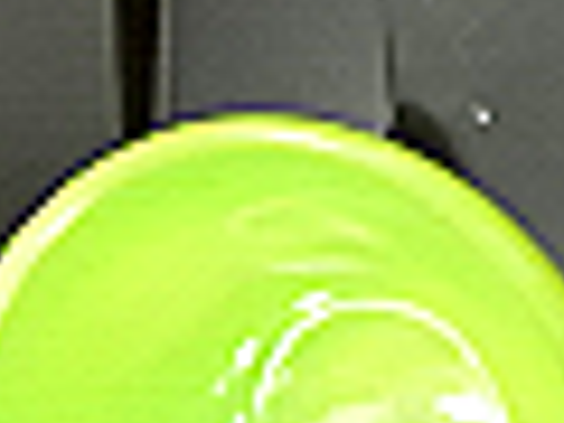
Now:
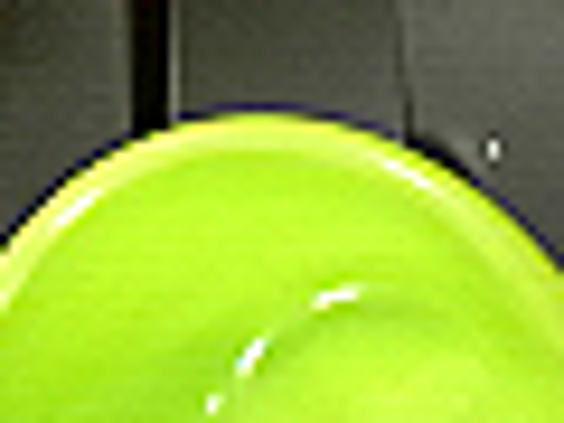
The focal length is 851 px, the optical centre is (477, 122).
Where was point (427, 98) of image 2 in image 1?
[409, 69]
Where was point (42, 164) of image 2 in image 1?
[34, 134]
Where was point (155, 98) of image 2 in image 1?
[143, 73]
